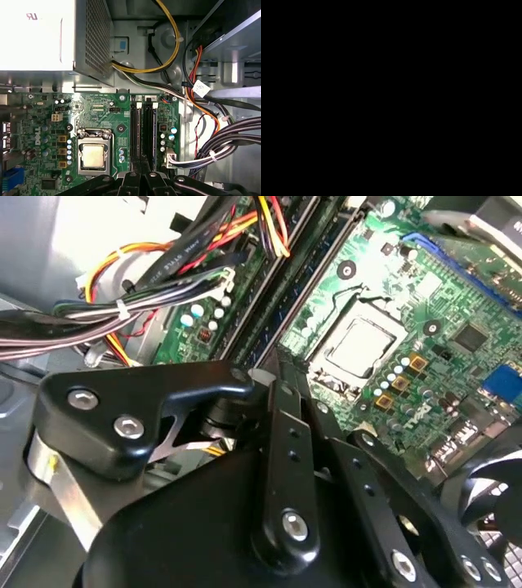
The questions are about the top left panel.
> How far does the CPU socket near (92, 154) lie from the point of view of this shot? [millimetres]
223 mm.
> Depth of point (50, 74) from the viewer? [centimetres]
10.7 cm.
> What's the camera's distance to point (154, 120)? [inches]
8.2 in.
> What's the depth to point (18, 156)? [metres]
0.231 m.
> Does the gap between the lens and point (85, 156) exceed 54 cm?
No.
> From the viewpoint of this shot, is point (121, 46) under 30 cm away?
Yes.
